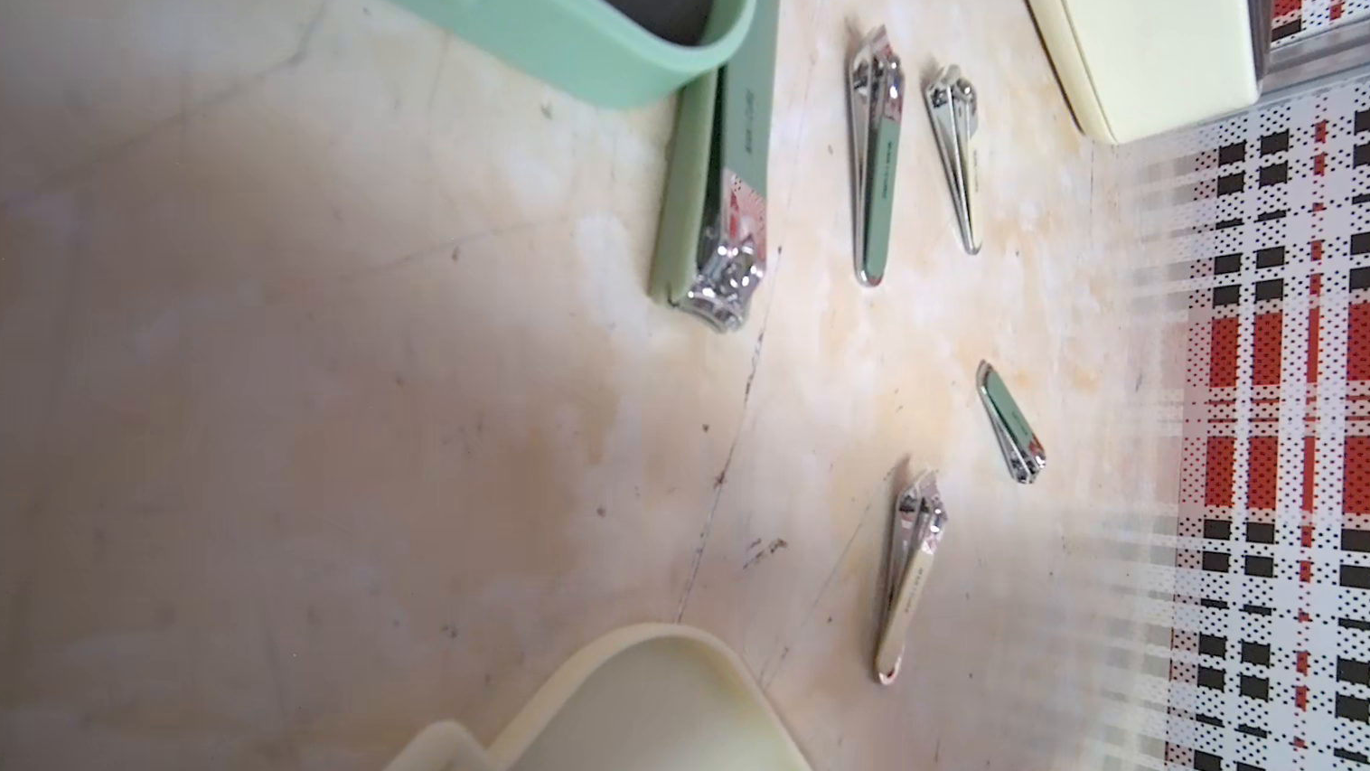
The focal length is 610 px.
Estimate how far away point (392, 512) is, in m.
0.083
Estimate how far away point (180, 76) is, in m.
0.066
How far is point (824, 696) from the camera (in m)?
0.160
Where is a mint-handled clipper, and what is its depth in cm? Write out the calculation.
Position in the image: (707, 268)
Edges: (676, 120), (769, 135)
Size in the image = √((769 - 676)² + (135 - 120)²) = 94 px
Actual size ≈ 1.8 cm
Distance = focal length · actual size / size in the image = 610 · 1.8 / 94 = 11.7 cm
